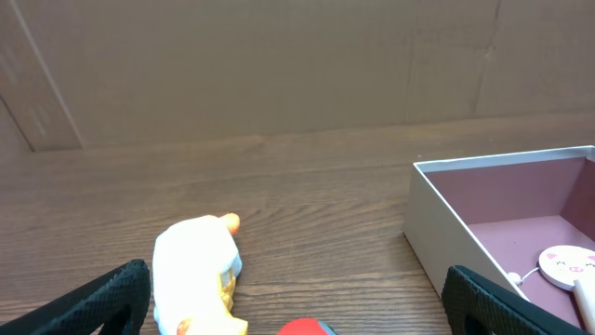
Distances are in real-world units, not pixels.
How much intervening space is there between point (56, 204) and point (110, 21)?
1.003ft

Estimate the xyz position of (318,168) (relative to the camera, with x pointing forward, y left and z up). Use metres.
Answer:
(0.487, -0.031, 0.000)

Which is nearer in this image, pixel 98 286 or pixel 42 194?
pixel 98 286

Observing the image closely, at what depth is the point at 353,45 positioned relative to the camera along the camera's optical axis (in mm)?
538

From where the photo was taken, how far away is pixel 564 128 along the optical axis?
552 millimetres

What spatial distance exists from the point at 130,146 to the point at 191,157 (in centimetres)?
16.1

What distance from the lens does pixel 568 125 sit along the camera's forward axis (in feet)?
1.84

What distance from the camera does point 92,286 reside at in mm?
72

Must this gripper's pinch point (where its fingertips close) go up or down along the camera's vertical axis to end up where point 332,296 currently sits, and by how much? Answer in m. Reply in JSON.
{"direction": "down", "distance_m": 0.086}

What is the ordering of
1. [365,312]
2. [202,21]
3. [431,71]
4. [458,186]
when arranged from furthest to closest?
[431,71], [202,21], [458,186], [365,312]

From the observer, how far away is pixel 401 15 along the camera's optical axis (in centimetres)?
51.7

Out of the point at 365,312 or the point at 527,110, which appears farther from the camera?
the point at 527,110

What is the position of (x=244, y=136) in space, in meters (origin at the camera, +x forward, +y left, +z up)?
(0.617, 0.111, 0.066)

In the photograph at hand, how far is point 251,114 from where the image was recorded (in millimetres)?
594

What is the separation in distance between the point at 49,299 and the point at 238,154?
32.9cm

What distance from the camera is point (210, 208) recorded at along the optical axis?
1.356ft

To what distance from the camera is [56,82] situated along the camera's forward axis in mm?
543

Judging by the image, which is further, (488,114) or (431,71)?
(488,114)

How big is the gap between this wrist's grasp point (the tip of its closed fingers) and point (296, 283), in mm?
217

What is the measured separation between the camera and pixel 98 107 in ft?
1.87

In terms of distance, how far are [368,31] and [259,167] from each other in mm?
304

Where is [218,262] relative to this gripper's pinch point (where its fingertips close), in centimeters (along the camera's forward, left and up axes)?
(15.5, 6.6, -4.4)

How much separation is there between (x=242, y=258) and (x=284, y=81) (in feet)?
1.16

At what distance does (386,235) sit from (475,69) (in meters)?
0.42

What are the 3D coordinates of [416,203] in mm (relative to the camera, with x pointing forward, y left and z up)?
(299, -117, -34)

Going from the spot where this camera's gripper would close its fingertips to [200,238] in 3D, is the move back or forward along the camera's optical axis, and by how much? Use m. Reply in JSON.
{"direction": "forward", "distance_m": 0.164}

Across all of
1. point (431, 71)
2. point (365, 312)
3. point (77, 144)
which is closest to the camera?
point (365, 312)
